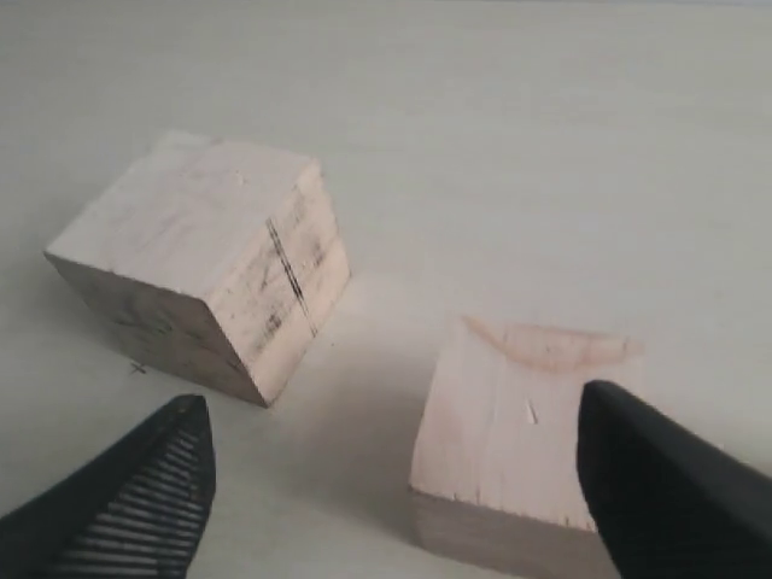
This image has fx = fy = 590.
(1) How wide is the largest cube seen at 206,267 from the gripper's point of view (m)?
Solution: About 0.122 meters.
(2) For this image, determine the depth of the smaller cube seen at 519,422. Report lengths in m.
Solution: About 0.168 meters.
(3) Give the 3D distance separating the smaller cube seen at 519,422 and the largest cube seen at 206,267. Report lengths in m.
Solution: About 0.116 meters.
